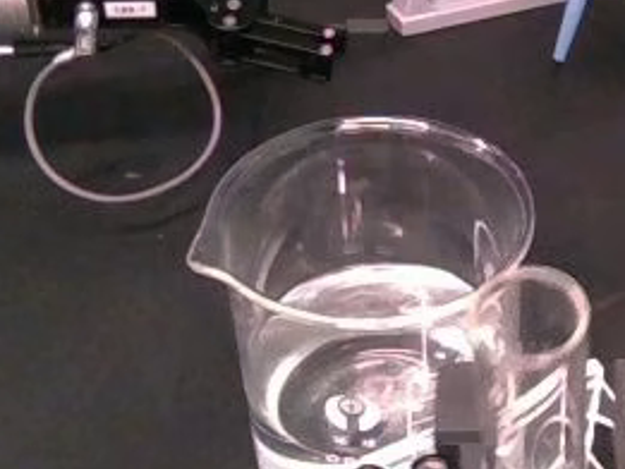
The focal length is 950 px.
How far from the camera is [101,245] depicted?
45.3 cm

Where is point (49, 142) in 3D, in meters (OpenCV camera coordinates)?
(-0.134, -0.049, 0.513)

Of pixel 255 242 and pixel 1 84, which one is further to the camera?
pixel 1 84

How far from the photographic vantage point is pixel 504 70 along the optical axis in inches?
21.70

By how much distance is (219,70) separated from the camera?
1.823 feet

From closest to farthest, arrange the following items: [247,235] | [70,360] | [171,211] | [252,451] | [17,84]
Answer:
[247,235] → [252,451] → [70,360] → [171,211] → [17,84]

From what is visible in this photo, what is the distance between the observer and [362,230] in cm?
33.6

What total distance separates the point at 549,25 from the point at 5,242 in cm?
34.5

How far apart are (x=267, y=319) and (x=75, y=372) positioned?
16.5cm

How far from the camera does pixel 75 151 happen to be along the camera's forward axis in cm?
50.6

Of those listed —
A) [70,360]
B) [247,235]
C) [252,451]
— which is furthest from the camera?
[70,360]

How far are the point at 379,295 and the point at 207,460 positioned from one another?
0.085 meters

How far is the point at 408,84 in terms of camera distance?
0.543 m

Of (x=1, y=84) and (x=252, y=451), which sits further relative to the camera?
(x=1, y=84)

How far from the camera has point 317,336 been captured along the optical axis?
9.92 inches

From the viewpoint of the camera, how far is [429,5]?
0.587 m

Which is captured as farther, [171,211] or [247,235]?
[171,211]

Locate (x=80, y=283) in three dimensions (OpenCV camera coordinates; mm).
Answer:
(-98, 19, 435)

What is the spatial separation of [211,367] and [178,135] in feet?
0.528

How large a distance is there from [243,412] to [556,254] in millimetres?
160

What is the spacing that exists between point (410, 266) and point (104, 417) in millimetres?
129

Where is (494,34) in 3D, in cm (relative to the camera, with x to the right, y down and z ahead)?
(11.5, -12.7, 58.3)

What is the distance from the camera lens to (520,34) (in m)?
0.582
